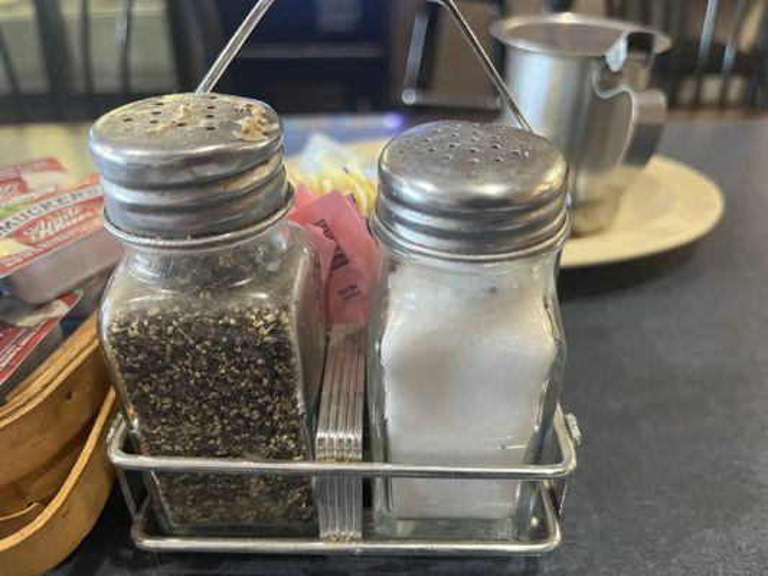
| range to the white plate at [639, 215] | 432 mm |
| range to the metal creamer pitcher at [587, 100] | 396 mm |
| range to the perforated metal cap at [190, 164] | 241 mm |
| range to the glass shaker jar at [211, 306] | 257 mm |
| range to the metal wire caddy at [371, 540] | 277 mm |
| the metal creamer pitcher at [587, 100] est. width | 79 mm |
